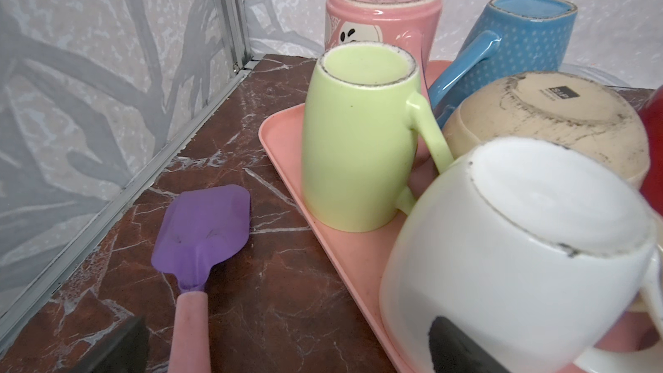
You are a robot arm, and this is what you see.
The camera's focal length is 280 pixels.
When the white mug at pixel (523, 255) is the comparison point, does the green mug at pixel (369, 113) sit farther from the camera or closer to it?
farther
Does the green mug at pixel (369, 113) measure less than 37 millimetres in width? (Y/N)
N
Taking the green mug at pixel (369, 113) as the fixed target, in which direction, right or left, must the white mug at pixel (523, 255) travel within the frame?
left
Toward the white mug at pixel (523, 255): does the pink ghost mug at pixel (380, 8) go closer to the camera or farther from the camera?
closer
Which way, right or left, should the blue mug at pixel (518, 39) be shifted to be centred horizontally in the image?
left
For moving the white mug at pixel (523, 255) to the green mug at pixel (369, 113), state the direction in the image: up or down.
up
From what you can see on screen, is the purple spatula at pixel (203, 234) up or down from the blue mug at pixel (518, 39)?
down
